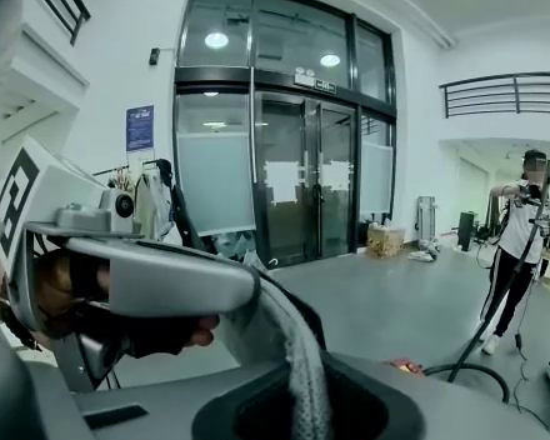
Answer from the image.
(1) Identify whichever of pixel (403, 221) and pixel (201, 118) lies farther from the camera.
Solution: Pixel (403, 221), I'd say.
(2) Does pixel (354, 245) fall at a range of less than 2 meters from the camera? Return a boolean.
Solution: False
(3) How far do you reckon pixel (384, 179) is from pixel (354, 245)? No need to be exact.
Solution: Just about 1.4 meters.
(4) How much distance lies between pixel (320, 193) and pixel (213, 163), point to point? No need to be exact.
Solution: Around 1.6 meters.
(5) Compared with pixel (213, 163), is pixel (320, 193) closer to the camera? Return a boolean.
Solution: False
